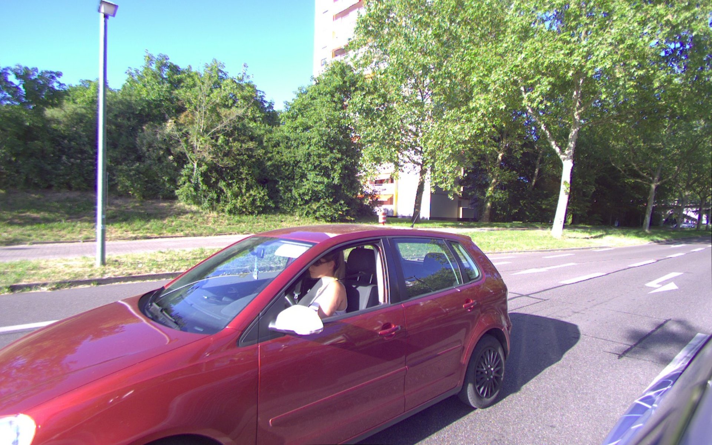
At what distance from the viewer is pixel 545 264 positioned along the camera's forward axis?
491 inches

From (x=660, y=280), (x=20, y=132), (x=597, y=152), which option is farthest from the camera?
(x=597, y=152)

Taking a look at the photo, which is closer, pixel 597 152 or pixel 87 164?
pixel 87 164

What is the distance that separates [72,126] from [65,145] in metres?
2.14

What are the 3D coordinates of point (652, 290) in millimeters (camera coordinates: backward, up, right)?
(-8140, -1532, 6649)

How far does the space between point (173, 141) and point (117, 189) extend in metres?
3.76

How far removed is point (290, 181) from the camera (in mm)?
22381

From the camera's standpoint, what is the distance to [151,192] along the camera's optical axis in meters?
19.0

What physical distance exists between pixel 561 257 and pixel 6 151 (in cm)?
2375

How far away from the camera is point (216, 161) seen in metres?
20.6

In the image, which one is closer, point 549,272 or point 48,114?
point 549,272

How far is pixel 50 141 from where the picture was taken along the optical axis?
17671 millimetres

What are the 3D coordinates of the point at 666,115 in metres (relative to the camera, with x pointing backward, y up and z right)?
(-22.54, 6.06, 19.30)

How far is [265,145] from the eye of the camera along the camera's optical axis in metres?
22.3

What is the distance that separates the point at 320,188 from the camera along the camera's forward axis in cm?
2229

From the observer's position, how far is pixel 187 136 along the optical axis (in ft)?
67.6

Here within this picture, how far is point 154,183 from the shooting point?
19259 mm

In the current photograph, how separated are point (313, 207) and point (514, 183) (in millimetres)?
27738

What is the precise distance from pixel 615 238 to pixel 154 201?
28870 mm

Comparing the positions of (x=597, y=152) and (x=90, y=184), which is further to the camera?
(x=597, y=152)

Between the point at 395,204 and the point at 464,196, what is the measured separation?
907 centimetres

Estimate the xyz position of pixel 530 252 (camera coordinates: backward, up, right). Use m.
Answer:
(-16.41, -1.47, 7.98)

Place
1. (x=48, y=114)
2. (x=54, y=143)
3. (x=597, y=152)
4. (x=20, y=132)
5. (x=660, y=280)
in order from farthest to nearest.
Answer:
1. (x=597, y=152)
2. (x=48, y=114)
3. (x=54, y=143)
4. (x=20, y=132)
5. (x=660, y=280)
